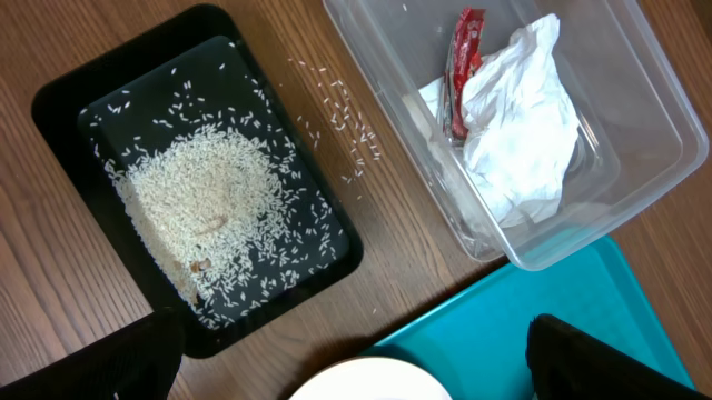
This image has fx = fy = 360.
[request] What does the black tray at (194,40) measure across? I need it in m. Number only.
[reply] 0.193
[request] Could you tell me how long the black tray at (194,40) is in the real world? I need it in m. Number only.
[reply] 0.275
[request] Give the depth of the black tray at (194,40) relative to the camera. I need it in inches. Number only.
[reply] 13.3
